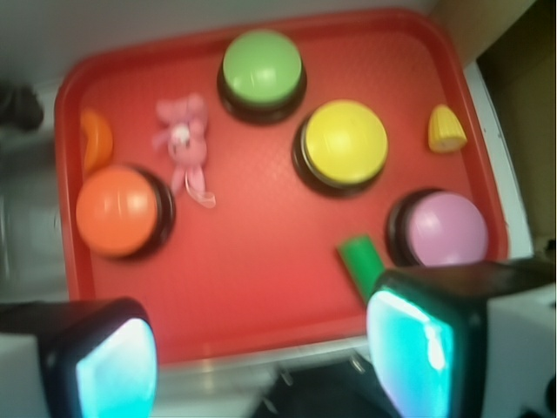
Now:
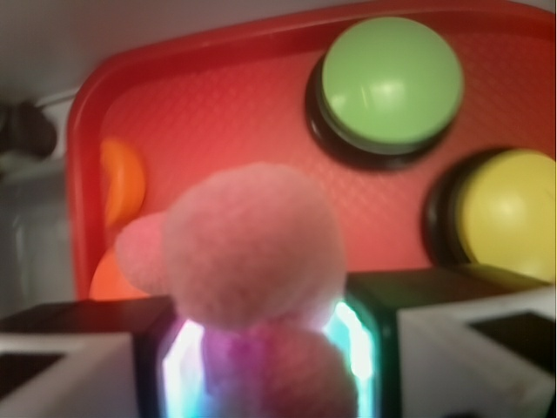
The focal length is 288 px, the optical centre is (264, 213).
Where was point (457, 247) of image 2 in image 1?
[309, 162]
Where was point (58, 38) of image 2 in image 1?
[52, 43]
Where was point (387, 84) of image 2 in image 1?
[265, 69]
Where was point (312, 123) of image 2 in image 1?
[224, 100]
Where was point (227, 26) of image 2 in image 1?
[167, 38]
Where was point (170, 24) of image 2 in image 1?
[129, 36]
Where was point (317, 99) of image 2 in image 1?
[223, 81]
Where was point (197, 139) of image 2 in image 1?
[149, 112]
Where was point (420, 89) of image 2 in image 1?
[280, 72]
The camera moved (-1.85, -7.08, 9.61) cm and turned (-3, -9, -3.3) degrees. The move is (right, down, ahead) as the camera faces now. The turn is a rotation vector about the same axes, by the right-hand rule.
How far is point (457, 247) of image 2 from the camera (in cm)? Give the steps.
Match in image 1: (309, 162)
Lens distortion: too large to triangulate
Depth: about 14.1 cm
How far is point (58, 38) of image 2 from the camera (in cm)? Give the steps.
Match in image 1: (52, 43)
Lens distortion: too large to triangulate
Depth: about 16.1 cm
